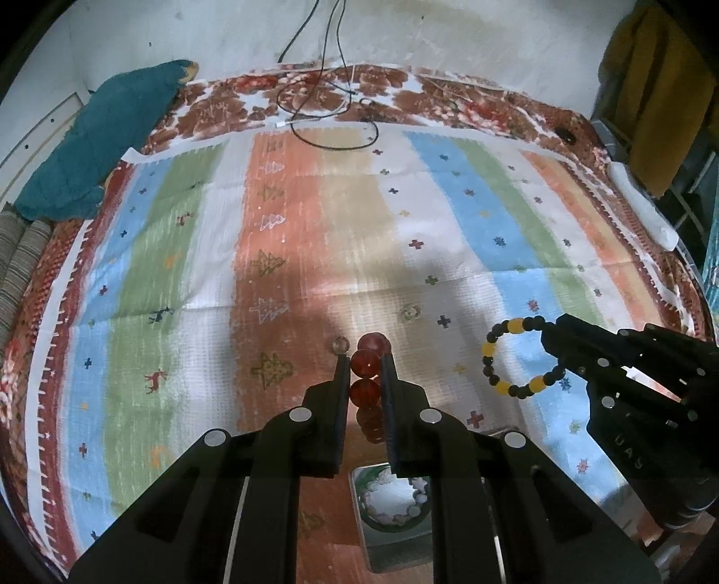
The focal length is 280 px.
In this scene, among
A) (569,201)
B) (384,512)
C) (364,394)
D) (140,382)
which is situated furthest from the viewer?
(569,201)

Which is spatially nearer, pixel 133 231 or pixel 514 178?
pixel 133 231

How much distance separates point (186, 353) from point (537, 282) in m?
0.460

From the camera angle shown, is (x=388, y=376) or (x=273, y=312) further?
(x=273, y=312)

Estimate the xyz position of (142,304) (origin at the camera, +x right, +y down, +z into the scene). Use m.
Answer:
(-0.278, 0.010, 0.264)

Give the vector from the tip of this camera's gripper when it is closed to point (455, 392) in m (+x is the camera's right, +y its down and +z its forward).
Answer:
(0.095, 0.064, 0.132)

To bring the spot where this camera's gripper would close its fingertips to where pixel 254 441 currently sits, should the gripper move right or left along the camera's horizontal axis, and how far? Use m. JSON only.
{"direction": "left", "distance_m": 0.033}

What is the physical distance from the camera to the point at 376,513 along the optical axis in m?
0.190

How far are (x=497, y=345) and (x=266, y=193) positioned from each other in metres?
0.378

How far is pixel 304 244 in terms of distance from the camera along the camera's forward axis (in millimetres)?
337

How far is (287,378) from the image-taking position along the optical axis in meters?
0.248

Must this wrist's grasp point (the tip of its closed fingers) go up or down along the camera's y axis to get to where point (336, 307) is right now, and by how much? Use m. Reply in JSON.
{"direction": "up", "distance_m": 0.023}

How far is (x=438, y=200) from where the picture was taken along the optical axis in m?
0.412

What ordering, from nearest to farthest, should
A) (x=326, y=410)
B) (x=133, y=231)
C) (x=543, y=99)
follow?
(x=326, y=410) → (x=133, y=231) → (x=543, y=99)

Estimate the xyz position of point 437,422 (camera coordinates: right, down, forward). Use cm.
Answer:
(2.2, 3.7, 7.3)

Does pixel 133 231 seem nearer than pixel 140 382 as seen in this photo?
No

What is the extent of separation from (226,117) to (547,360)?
0.795 m

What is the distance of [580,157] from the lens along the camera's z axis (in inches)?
26.36

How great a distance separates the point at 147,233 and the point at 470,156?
63.3cm

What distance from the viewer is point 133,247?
306 mm

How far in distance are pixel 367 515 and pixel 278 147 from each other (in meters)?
0.561

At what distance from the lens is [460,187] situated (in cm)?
44.2

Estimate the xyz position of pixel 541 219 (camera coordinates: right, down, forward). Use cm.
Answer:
(34.2, -14.8, 43.8)

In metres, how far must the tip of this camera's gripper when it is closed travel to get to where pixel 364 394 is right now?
0.020

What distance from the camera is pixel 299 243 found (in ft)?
1.104

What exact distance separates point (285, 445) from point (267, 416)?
0.612 ft

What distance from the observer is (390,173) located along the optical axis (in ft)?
1.427
